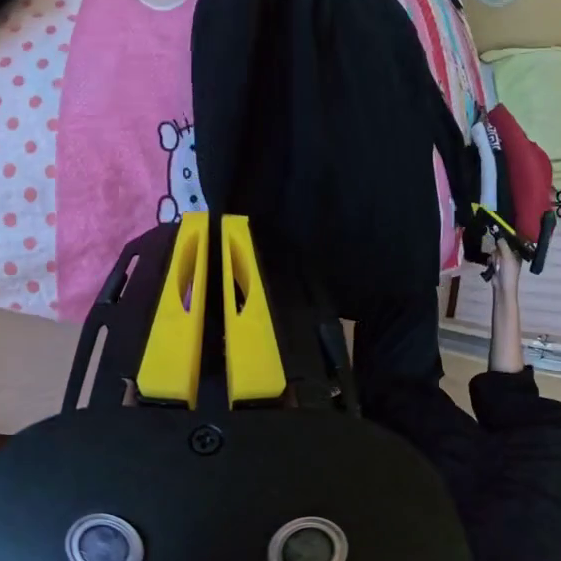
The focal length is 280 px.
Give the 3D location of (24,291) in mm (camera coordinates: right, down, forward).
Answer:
(-168, 17, 138)

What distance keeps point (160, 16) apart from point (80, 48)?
0.08m

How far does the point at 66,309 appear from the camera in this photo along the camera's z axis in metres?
0.16

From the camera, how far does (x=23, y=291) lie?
5.42 inches

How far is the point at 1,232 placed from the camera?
11.7 cm

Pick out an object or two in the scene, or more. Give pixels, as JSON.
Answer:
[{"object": "green cushion", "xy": [560, 111]}, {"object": "shirt", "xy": [305, 111]}]

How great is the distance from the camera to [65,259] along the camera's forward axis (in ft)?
0.50

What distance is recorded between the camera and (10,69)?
0.09 metres

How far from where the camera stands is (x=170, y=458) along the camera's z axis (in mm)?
48

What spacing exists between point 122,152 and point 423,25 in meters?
0.94

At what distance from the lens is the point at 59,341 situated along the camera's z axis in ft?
0.54

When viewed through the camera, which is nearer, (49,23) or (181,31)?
(49,23)

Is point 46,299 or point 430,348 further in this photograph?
point 430,348

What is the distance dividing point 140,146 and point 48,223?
8.6cm

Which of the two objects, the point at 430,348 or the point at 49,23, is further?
the point at 430,348

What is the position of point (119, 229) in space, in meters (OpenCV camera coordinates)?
(-0.112, -0.033, 0.172)

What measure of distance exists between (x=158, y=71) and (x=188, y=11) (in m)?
0.09

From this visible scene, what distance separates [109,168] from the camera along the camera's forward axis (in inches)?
6.15
